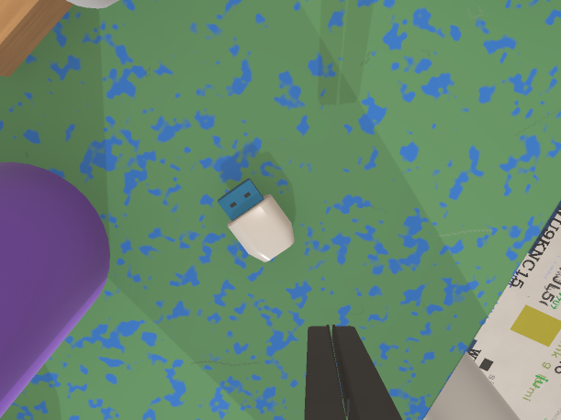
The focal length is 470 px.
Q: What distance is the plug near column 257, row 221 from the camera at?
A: about 16.7 cm
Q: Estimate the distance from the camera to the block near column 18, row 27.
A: about 14.2 cm
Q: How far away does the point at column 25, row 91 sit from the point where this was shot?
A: about 16.4 cm
